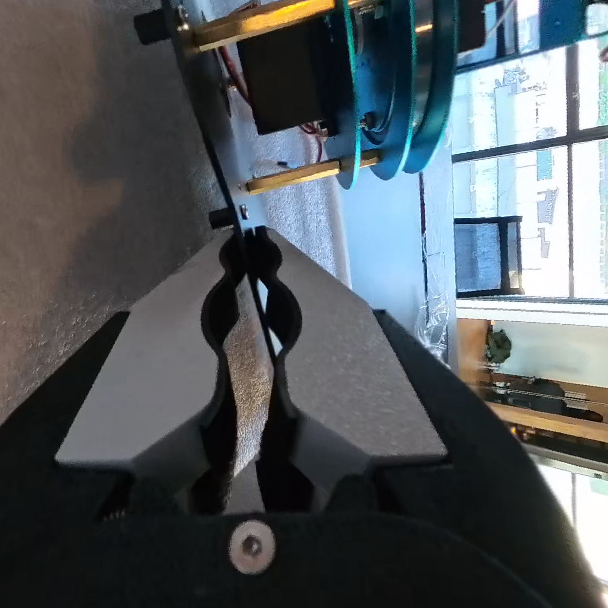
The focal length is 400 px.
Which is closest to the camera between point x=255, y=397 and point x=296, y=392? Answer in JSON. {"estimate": "point x=296, y=392"}
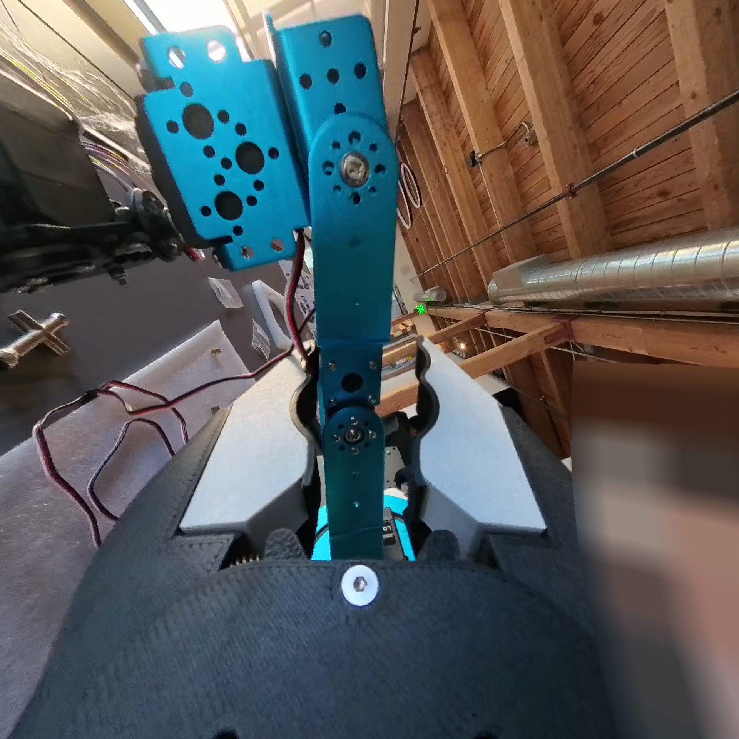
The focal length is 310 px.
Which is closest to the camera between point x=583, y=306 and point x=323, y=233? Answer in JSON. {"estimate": "point x=323, y=233"}
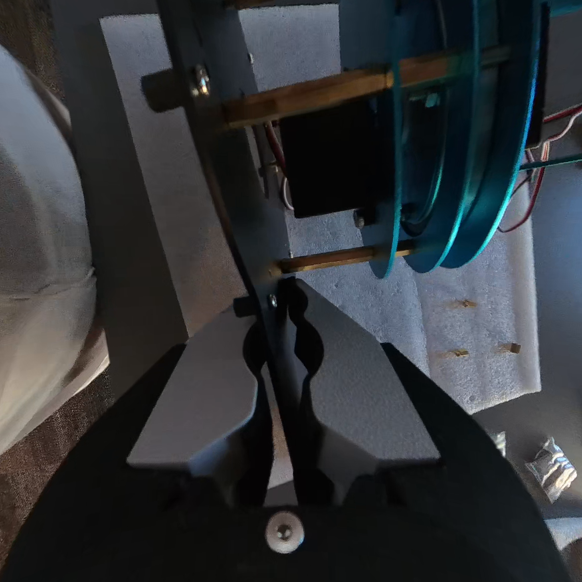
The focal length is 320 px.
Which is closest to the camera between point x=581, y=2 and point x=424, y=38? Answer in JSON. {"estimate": "point x=424, y=38"}
